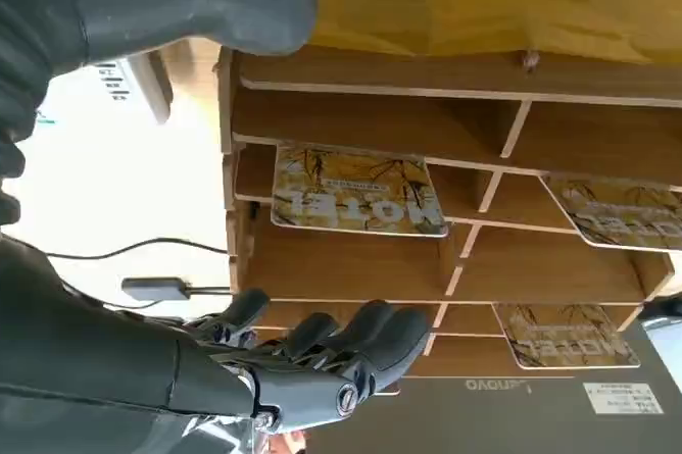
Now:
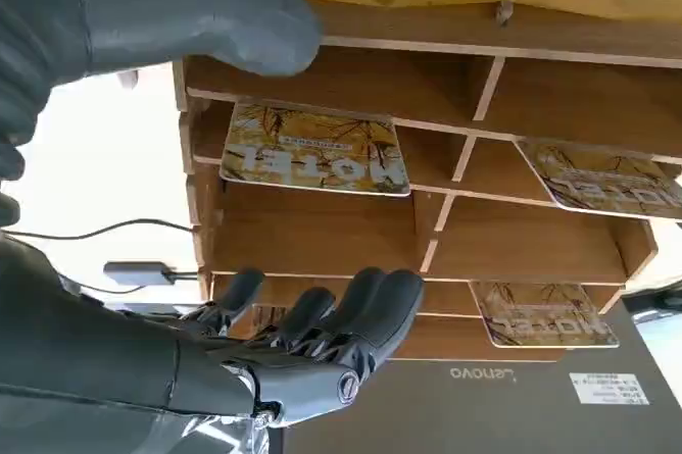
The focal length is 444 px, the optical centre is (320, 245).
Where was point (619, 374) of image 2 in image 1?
[633, 384]
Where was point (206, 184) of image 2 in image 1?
[241, 214]
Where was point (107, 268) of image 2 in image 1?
[125, 285]
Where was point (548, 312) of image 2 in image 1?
[570, 333]
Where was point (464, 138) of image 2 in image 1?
[490, 173]
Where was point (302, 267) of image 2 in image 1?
[334, 293]
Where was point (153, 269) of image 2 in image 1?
[170, 285]
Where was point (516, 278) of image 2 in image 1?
[538, 299]
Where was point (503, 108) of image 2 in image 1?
[529, 147]
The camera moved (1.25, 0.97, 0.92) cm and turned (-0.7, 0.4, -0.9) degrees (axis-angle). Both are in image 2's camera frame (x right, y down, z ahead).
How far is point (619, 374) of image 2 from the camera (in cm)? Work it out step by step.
In image 1: (633, 384)
Lens distortion: small
Corrected for the turn = (633, 384) rotated by (0.7, -0.4, 0.9) degrees = (625, 382)
Parallax in y = 382 - 374 = 8 px, too small to triangulate
Depth ~ 38.7 cm
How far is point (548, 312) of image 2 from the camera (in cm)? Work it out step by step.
In image 1: (570, 333)
Lens distortion: small
Corrected for the turn = (570, 333) rotated by (0.7, -0.4, 0.9) degrees = (564, 331)
Parallax in y = 331 - 312 = 19 px
Pixels from centre = 331 - 245 = 86 px
Depth = (focal length * move down - pixels from centre * move ahead) / parallax = (444 * 0.97 - 86 * 0.92) / 19 = (430.68 - 79.12) / 19 = 351.56 / 19 = 18.5 cm
